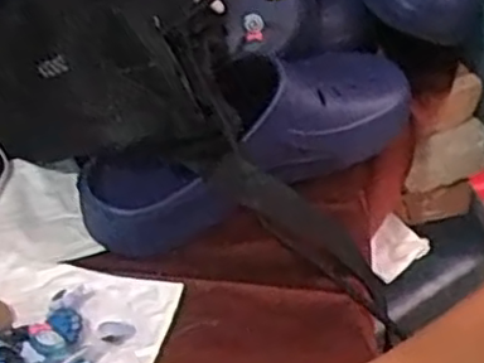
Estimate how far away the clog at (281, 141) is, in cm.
56.6
